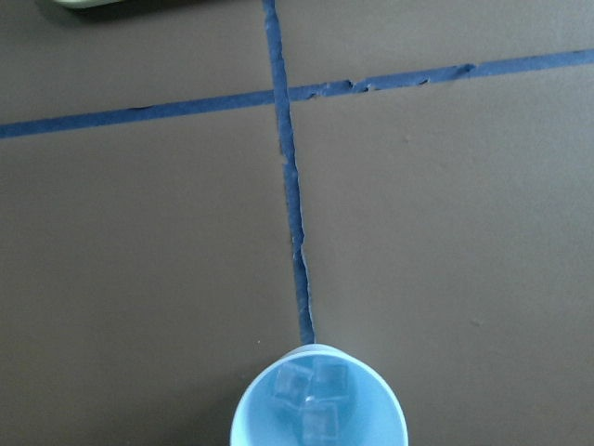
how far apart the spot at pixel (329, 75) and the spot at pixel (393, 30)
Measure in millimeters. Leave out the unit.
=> 56
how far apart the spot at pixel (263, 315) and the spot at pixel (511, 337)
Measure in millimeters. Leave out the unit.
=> 164
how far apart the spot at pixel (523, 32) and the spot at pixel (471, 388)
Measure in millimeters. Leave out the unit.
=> 247
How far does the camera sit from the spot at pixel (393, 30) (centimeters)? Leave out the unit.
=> 30.3
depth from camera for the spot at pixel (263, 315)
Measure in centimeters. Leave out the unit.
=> 28.5
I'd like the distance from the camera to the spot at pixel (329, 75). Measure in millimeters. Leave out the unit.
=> 300
